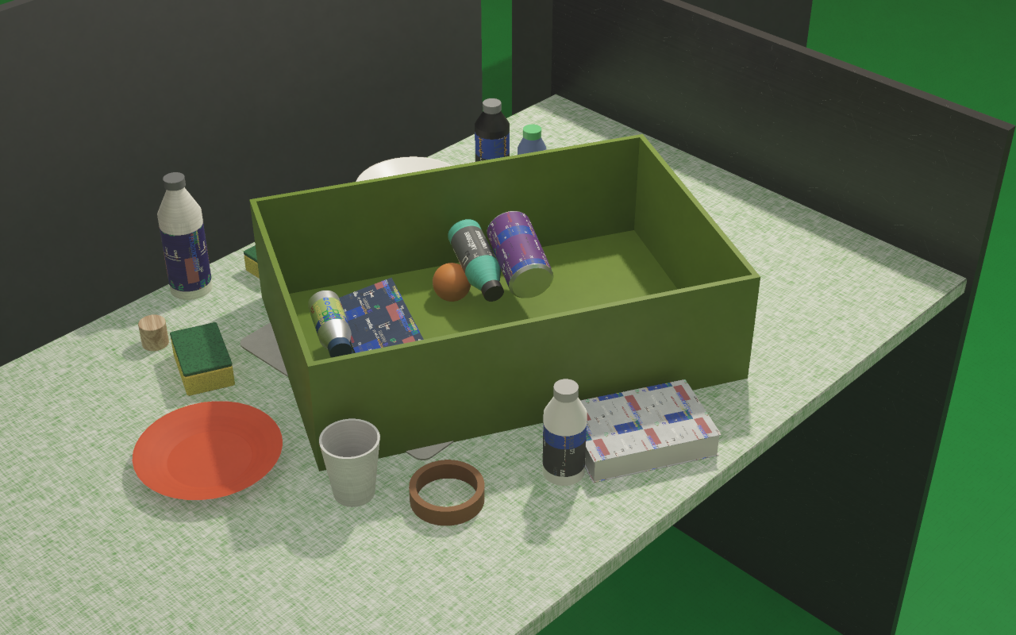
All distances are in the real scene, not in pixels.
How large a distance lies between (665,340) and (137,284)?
0.974m

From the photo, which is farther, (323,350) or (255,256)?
(255,256)

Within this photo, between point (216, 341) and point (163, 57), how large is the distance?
52.9 centimetres

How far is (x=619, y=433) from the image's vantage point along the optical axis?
71.86 inches

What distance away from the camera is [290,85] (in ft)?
8.045

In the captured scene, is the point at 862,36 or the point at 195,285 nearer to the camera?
the point at 195,285

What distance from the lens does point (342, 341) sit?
6.182 feet

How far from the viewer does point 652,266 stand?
2187 millimetres

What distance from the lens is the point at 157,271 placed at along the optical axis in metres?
2.414

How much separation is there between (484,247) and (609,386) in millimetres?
307

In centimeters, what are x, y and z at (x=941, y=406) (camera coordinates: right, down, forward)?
(69.8, 14.4, 230.8)

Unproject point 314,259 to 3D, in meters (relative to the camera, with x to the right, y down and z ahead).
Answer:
(-0.284, -0.086, 2.109)

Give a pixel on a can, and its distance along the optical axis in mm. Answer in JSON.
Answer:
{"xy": [520, 255], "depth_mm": 2016}

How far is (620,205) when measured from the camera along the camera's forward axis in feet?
7.320

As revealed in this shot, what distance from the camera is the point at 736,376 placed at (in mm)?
1964

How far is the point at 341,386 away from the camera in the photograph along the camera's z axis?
1.754 meters

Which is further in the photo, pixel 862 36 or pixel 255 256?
pixel 862 36

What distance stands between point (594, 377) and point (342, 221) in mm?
464
